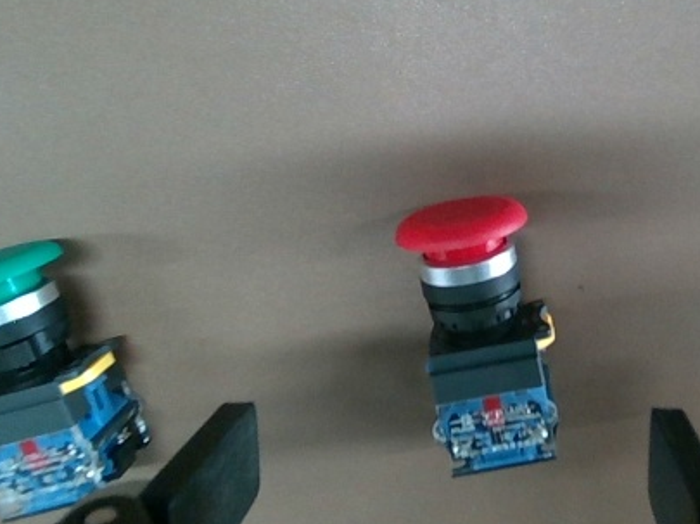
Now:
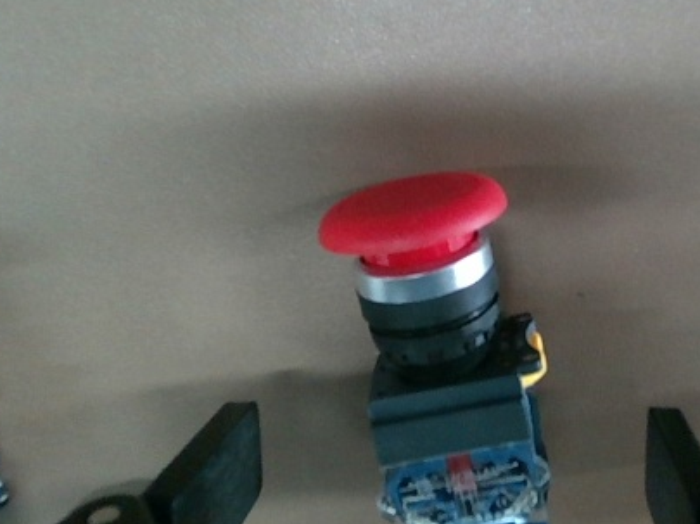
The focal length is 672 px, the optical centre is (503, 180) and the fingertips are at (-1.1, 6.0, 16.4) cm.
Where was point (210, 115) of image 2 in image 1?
[311, 154]
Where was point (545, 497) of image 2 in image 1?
[554, 431]
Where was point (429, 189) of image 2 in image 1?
[473, 207]
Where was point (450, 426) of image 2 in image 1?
[485, 376]
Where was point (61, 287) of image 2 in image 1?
[197, 280]
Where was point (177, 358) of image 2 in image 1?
[282, 332]
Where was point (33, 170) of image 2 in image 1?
[180, 193]
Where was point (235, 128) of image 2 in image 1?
[330, 164]
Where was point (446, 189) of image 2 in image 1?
[486, 207]
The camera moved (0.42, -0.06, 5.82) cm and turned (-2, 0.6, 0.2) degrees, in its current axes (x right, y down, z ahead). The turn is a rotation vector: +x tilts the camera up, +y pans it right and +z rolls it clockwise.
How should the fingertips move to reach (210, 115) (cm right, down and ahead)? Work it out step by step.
Match in image 1: (311, 154)
Lens distortion: small
Without the rotation = (311, 154) rotated by (2, -0.6, -0.2) degrees = (303, 131)
Disparity in x = 303 - 210 = 93 px
Pixels from centre = 303 - 503 = -200 px
Depth = (focal length * move right - pixels from centre * move ahead) / disparity = (672 * 0.42 - (-200) * 5.82) / 93 = (282.24 - (-1164)) / 93 = 1446.24 / 93 = 15.6 cm
Right of the camera = (x - centre x) * depth / focal length = (210 - 503) * 15.6 / 672 = -6.8 cm
Down from the camera = (y - centre y) * depth / focal length = (115 - 180) * 15.6 / 672 = -1.5 cm
From the fingertips = (right, down, depth) - fingertips = (-6.8, -1.5, 15.6) - (-1.1, 6.0, 16.4) = (-5.7, -7.5, -0.8) cm
Between the fingers? no
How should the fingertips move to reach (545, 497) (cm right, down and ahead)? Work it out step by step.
Match in image 1: (554, 431)
Lens distortion: small
Without the rotation = (554, 431) rotated by (2, -0.6, -0.2) degrees = (547, 404)
Disparity in y = 404 - 497 = -93 px
Pixels from centre = 404 - 180 = 224 px
Depth = (focal length * move down - pixels from centre * move ahead) / disparity = (672 * (-0.06) - 224 * 5.82) / (-93) = (-40.32 - 1303.68) / (-93) = -1344 / (-93) = 14.5 cm
Right of the camera = (x - centre x) * depth / focal length = (545 - 503) * 14.5 / 672 = 0.9 cm
Down from the camera = (y - centre y) * depth / focal length = (497 - 180) * 14.5 / 672 = 6.8 cm
From the fingertips = (right, down, depth) - fingertips = (0.9, 6.8, 14.5) - (-1.1, 6.0, 16.4) = (2.0, 0.8, -1.9) cm
Between the fingers? yes
